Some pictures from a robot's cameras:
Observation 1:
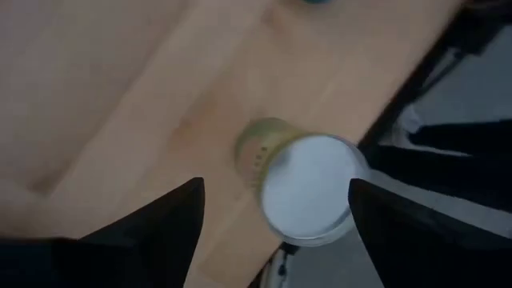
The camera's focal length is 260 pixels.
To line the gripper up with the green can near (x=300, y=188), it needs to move 1.5 centimetres right.
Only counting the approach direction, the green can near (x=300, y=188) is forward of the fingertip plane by 3.8 centimetres.
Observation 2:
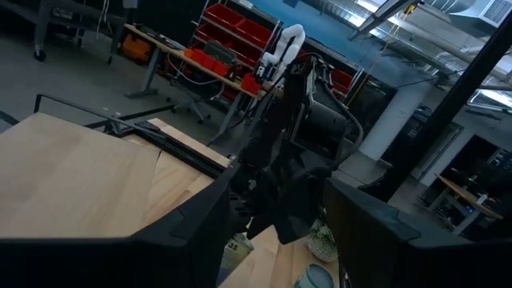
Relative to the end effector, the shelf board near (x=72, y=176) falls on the left.
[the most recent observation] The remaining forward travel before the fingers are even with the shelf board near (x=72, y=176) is 19.8 centimetres.
